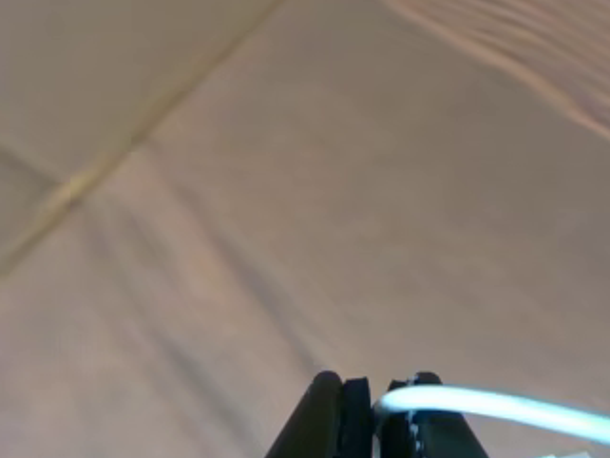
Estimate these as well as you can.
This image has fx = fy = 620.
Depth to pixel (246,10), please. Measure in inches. That's 18.4in.
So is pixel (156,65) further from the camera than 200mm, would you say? yes
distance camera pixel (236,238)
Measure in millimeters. It's 391mm away.
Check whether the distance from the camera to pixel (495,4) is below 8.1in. no
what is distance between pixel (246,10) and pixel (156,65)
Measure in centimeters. It's about 7.9cm.
